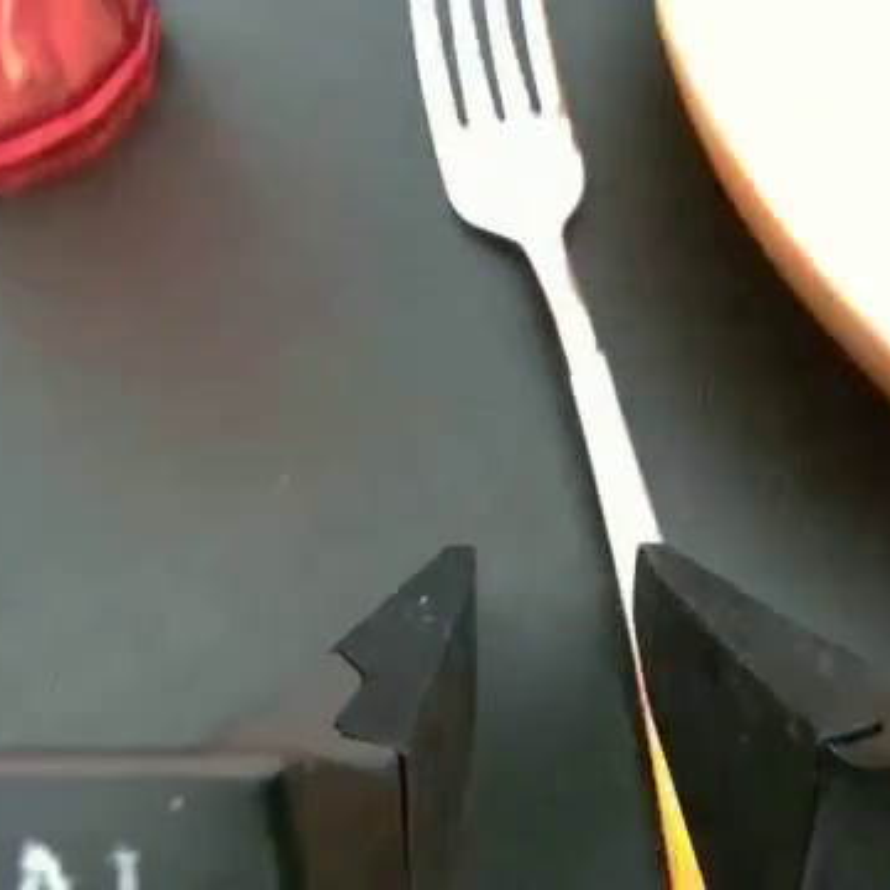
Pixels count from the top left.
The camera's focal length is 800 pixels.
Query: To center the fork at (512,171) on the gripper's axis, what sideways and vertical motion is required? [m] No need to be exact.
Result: 0.01 m to the left, then 0.05 m up
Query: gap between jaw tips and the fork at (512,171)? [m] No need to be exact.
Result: 0.08 m
